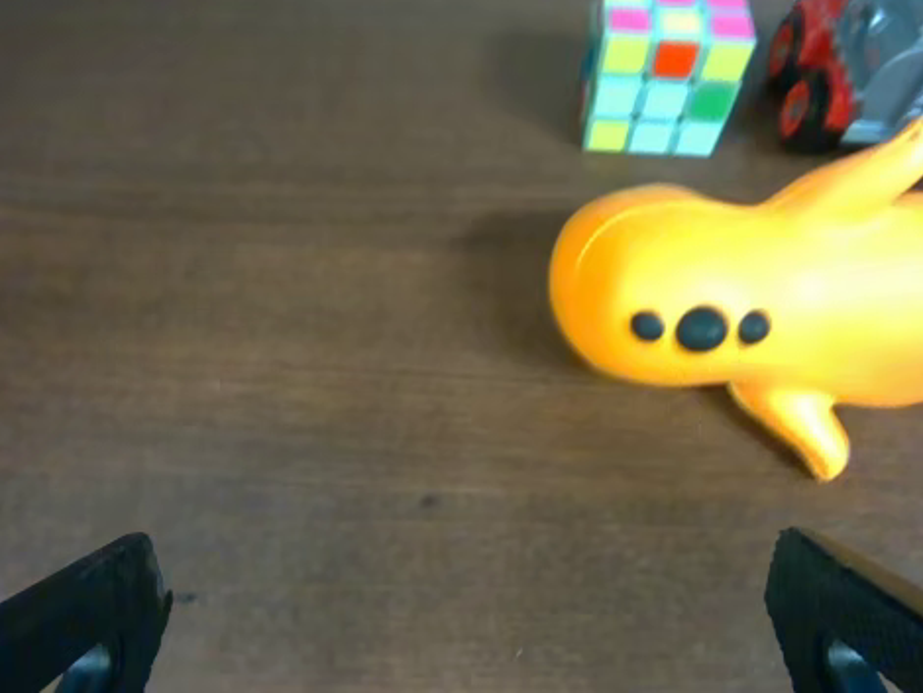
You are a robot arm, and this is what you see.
Which of the orange toy animal or the colourful puzzle cube located at <668, 65> would a right-to-left scan of the image pass over second?
Answer: the colourful puzzle cube
Going left to right through the image, is the orange toy animal the first of the orange toy animal and the colourful puzzle cube located at <668, 65> you would count?
Answer: no
Ranked by vertical place in the image, with rank 1 nearest the top edge, which of the colourful puzzle cube located at <668, 65> or the orange toy animal has the lower-numbered rank?
Answer: the colourful puzzle cube
